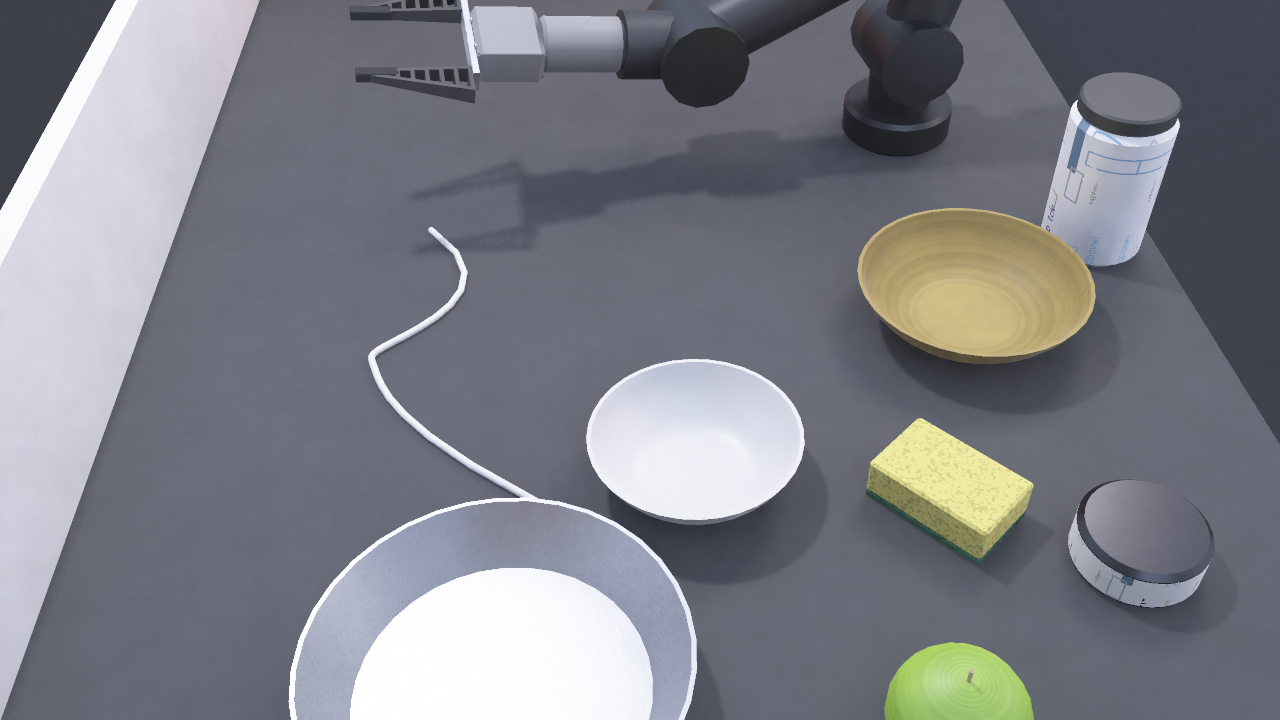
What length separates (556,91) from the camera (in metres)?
1.241

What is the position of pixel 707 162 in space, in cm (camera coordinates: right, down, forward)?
(6.5, -19.1, 113.7)

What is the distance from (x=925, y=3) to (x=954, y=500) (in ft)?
1.615

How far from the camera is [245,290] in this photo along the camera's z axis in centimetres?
101.8

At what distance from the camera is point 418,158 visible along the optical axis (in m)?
1.158

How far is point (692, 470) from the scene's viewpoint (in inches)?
33.40

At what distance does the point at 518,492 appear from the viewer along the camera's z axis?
0.837m

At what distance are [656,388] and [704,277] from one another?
17.0 centimetres

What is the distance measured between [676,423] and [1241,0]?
304.1cm

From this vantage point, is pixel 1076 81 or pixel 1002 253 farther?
pixel 1076 81

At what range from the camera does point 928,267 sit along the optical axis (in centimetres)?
99.5

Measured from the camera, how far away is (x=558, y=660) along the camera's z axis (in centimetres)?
73.8

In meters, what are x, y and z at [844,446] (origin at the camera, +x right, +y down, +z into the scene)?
(0.151, 0.064, 0.866)

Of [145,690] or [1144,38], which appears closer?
[145,690]

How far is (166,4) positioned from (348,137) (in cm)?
20.4

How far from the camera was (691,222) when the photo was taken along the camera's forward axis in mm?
1068

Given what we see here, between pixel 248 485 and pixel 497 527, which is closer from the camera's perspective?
pixel 497 527
